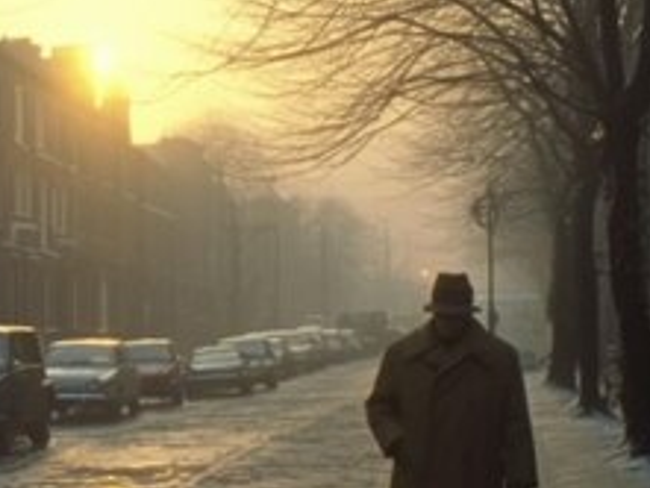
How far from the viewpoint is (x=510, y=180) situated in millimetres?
55584

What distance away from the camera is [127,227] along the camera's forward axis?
228 ft

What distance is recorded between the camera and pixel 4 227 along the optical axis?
165 feet

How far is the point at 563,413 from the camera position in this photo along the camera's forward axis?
31.6 meters

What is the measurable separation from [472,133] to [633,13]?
9.06 metres

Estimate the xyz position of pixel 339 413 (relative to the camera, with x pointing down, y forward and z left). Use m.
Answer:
(3.45, 35.93, -0.29)

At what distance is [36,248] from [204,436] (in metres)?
26.1

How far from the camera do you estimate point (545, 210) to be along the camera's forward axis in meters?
50.2

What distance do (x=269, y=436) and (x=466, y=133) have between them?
1212 cm

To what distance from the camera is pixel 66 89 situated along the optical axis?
59.5m

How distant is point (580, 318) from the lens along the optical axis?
28852mm

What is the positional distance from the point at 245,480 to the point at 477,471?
11.9 meters

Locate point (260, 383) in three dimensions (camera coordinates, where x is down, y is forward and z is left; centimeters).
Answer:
(407, 5113, 189)

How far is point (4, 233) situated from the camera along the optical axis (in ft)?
165

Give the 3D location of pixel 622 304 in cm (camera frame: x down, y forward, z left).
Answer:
(68, 2019, -332)

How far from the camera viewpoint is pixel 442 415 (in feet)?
26.3

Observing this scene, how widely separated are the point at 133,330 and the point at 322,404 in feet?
99.1

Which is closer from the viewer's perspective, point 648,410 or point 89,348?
point 648,410

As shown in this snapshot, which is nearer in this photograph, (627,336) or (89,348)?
(627,336)

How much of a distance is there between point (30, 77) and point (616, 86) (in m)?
36.9
